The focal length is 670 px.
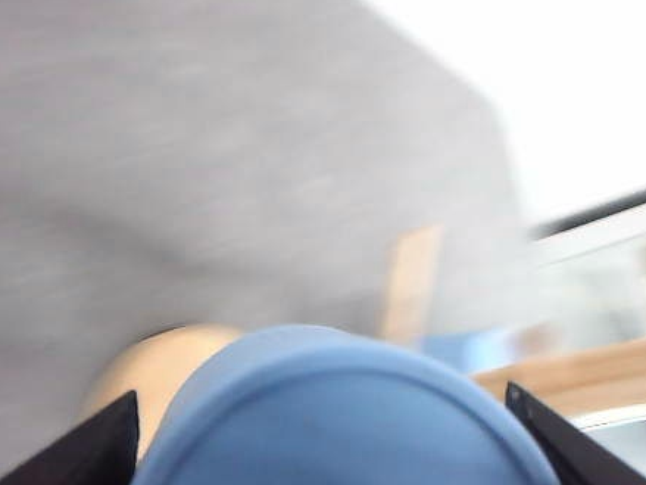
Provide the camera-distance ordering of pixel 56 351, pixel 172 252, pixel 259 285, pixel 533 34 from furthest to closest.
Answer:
pixel 533 34 > pixel 259 285 > pixel 172 252 > pixel 56 351

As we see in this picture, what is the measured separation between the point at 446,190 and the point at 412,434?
29.06 inches

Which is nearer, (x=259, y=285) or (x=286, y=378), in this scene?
(x=286, y=378)

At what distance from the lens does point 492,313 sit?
0.80 meters

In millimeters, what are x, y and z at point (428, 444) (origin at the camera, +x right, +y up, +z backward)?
(13, -25, -84)

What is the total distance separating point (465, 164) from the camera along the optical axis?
0.87 m

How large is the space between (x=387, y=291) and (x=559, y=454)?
1.756 feet

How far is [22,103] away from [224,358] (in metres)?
0.34

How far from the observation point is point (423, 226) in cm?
73.2

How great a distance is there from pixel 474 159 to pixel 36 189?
2.110 ft

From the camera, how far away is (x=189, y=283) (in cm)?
44.6

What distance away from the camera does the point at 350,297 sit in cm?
58.4

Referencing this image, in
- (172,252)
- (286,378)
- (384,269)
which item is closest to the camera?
(286,378)

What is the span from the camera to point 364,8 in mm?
780

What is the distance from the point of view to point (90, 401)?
1.194 ft

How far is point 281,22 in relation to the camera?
63.7 cm

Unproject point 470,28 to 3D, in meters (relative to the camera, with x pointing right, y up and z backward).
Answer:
(0.197, 0.286, -0.903)

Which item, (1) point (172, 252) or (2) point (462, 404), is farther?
(1) point (172, 252)

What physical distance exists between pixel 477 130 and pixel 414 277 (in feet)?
1.16

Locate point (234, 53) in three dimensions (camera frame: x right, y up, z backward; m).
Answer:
(-0.075, 0.159, -0.567)

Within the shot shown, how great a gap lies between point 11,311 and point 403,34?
63.3 cm

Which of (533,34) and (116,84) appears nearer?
(116,84)

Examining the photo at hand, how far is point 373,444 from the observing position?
0.271 ft
